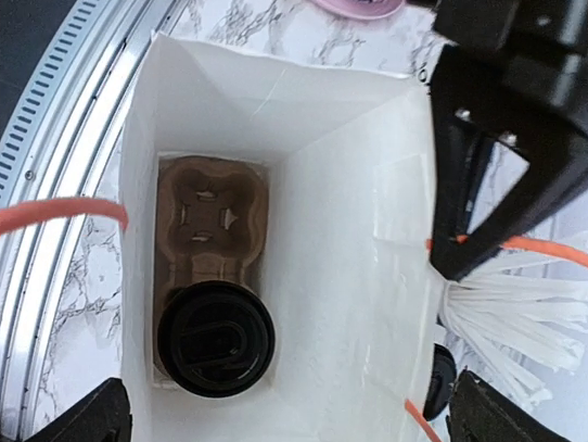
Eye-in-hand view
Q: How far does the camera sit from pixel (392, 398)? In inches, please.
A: About 7 inches.
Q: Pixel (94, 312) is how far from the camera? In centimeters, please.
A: 34 centimeters, roughly.
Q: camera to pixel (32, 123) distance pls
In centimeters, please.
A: Its depth is about 32 centimeters.
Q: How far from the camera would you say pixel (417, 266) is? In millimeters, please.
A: About 164 millimeters.
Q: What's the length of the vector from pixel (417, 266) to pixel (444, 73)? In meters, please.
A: Somewhere around 0.09 meters.
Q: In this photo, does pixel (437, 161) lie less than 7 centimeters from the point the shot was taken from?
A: no
